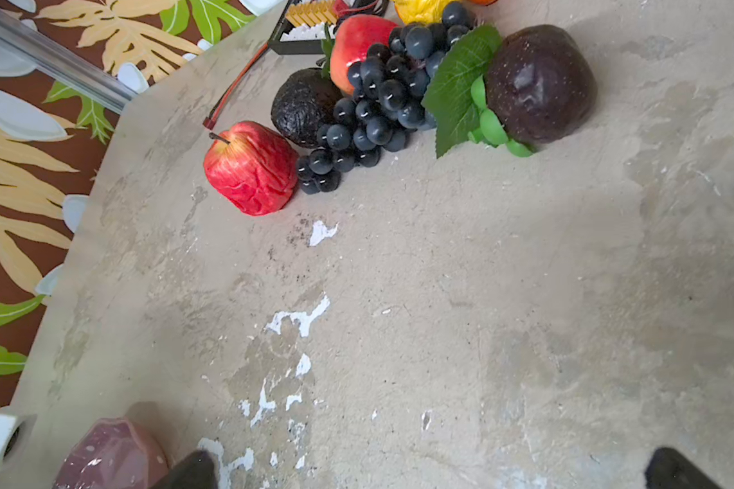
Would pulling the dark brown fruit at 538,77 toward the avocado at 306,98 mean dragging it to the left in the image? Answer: Yes.
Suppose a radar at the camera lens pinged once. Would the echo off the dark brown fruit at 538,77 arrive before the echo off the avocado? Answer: Yes.
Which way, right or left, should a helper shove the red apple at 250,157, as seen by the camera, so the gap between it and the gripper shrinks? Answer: Right.
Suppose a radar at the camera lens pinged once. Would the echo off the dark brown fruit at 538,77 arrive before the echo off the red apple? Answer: Yes.
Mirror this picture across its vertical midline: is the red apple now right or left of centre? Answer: Right.
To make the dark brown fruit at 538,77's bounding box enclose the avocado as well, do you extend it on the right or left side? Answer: Left.
